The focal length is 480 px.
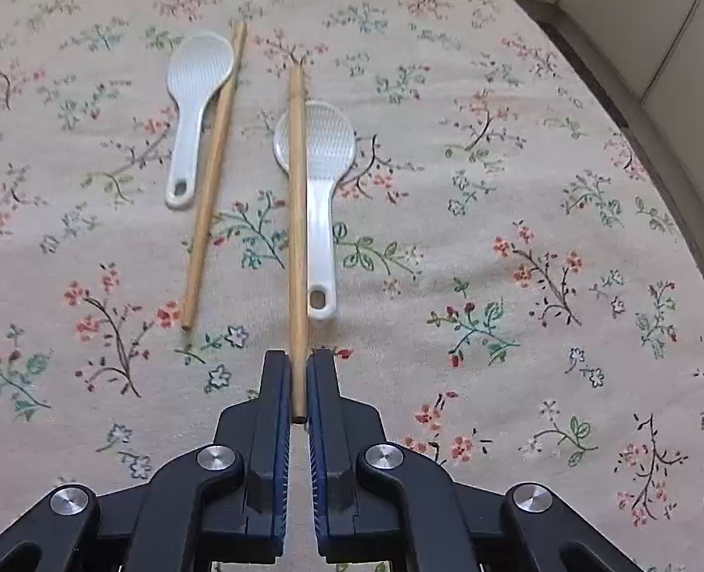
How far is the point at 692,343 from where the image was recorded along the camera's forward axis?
22.6cm

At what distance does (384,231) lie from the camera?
0.748 ft

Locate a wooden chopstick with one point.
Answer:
(296, 208)

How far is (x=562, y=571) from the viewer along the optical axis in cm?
5.5

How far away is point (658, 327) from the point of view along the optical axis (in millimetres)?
227

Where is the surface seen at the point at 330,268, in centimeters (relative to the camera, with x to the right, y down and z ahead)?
(-0.9, -0.7, 20.7)

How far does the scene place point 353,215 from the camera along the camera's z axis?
0.754 feet

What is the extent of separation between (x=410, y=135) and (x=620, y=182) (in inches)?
5.83

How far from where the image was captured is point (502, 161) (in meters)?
0.267

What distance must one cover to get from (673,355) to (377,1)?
0.340 meters

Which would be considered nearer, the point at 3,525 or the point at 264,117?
the point at 3,525

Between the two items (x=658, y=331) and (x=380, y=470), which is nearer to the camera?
(x=380, y=470)

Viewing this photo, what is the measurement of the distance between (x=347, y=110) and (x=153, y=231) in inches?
5.38

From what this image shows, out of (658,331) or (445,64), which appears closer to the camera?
(658,331)

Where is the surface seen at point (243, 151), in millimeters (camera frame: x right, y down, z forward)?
(-58, -72, 244)

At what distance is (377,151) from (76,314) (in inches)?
6.99

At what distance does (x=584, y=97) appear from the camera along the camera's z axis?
1.063 ft

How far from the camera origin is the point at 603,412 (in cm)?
19.9

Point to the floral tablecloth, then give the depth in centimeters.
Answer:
(493, 240), 23.5 centimeters
